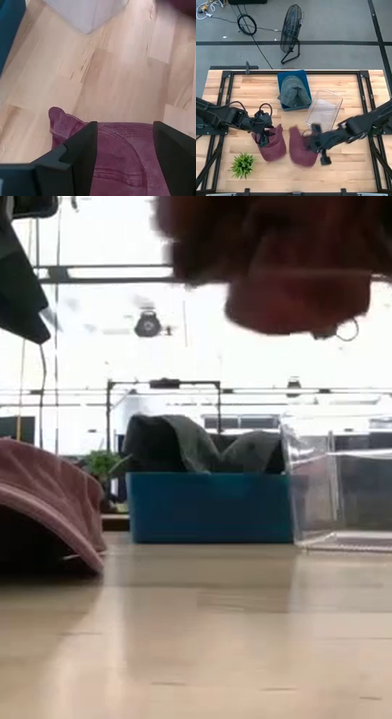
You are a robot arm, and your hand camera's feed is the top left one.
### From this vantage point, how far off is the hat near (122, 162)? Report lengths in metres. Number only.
0.221

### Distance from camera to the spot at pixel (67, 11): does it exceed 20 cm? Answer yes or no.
Yes.

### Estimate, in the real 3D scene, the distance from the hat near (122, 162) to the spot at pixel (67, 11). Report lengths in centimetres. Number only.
28.3

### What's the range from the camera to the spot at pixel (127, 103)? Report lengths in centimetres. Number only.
28.6

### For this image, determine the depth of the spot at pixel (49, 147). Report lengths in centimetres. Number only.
24.8

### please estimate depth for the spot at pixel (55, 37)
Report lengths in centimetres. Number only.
31.0

